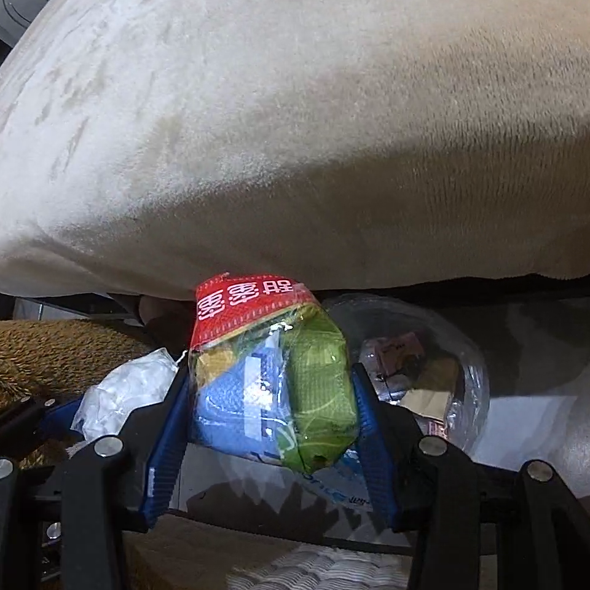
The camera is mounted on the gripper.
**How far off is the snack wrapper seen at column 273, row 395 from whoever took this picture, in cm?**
9.6

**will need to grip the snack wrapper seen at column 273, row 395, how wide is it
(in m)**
0.045

